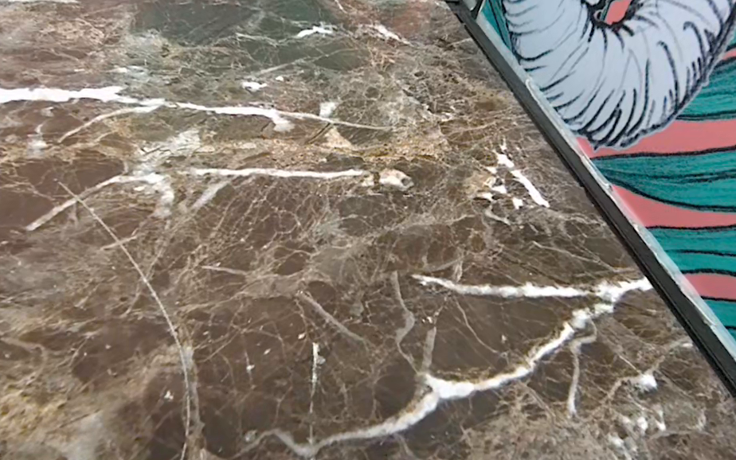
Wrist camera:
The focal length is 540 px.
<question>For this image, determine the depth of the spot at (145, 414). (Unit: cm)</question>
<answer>17.3 cm</answer>
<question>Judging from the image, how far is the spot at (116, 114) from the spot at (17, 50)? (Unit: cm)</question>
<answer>6.8 cm</answer>
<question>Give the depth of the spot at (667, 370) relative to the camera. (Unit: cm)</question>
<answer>23.0 cm</answer>
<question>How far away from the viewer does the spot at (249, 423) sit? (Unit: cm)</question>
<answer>17.9 cm</answer>
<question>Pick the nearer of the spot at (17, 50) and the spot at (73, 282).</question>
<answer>The spot at (73, 282)</answer>
